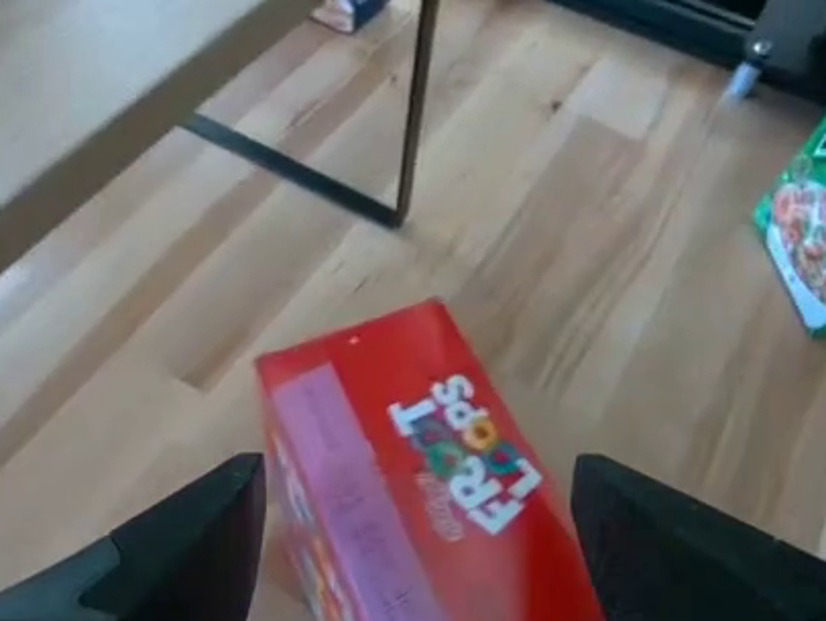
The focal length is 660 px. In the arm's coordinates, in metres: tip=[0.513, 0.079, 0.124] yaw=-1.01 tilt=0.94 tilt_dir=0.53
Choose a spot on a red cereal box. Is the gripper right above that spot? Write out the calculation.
Red cereal box: at (416, 522)
Spot straight below the gripper: (427, 494)
Gap right in the picture ≈ -0.003 m
Gap up in the picture ≈ -0.005 m
Picture right, in the arm's axes = (cos(yaw), sin(yaw)) = (cos(-1.01), sin(-1.01)) = (0.532, -0.847)
Picture up, in the arm's axes = (-sin(yaw), cos(yaw)) = (0.847, 0.532)
Move = gap right × picture right + gap up × picture up = -0.003 × (0.532, -0.847) + (-0.005) × (0.847, 0.532) = (-0.006, 0.000) m
Target = tip + move = (0.513, 0.079) + (-0.006, 0.000) = (0.507, 0.079) m
Length of the move = √((-0.006)² + 0.000²) = 0.006 m
Lined up (within 0.02 m)? 0.006 < 0.02, so yes
